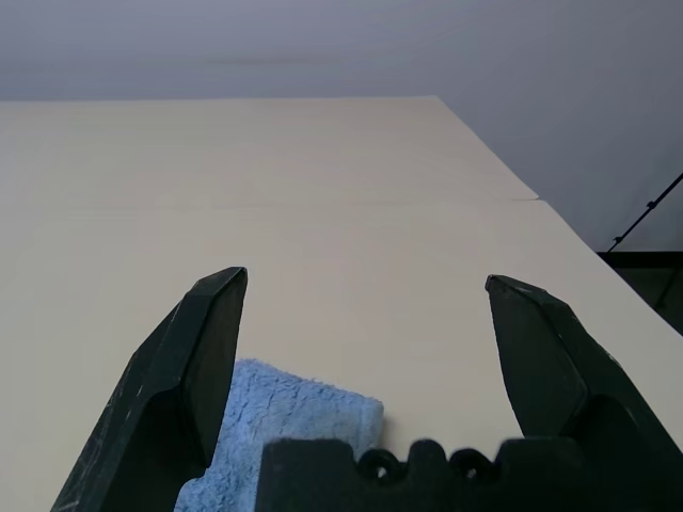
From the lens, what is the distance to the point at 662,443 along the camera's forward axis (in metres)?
0.07

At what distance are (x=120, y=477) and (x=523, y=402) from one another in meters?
0.09

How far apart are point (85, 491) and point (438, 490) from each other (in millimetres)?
48

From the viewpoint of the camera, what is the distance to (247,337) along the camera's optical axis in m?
0.30

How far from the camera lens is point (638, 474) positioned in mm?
69

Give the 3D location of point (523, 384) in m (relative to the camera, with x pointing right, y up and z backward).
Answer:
(0.045, -0.031, -0.100)

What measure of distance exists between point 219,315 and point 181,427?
2.6 cm

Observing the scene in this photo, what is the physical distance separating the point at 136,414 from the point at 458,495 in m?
0.05

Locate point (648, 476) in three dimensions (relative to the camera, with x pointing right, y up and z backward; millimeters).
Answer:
(51, -36, -68)

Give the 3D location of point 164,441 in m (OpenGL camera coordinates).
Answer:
(-0.030, -0.032, -0.073)

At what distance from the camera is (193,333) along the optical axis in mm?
83

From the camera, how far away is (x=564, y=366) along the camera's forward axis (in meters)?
0.09

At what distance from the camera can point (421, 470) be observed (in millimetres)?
61

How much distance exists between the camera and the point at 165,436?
7.3 centimetres

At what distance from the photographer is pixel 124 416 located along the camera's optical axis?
6.6 cm

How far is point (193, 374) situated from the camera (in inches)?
3.07

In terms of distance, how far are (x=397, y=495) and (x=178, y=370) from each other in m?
0.04
